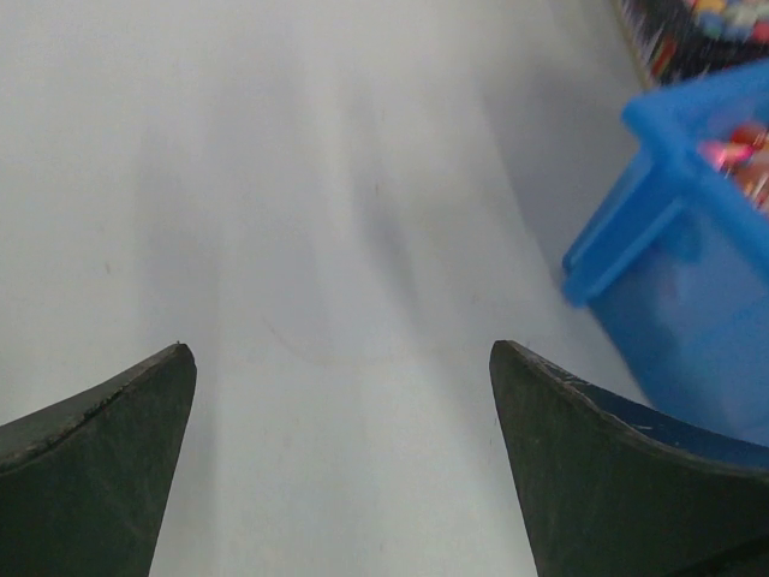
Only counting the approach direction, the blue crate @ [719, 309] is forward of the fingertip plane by 3.9 centimeters.
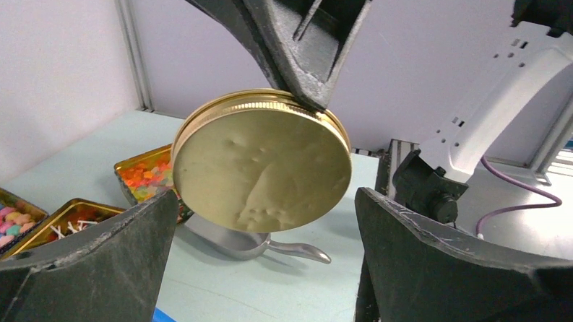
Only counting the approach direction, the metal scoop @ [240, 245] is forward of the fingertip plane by 12.1 centimeters.
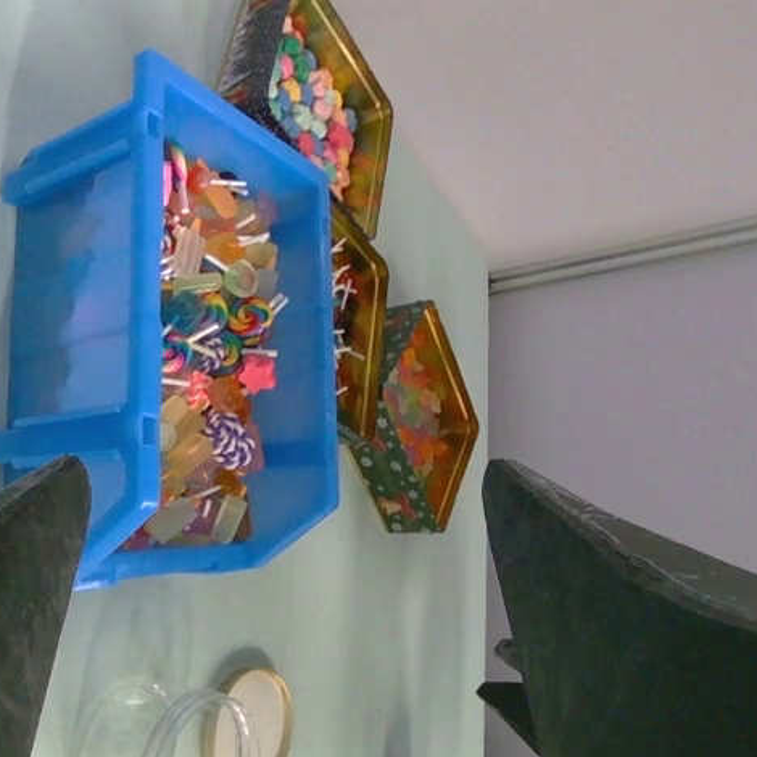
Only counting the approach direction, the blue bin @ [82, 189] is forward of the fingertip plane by 20.3 centimeters.
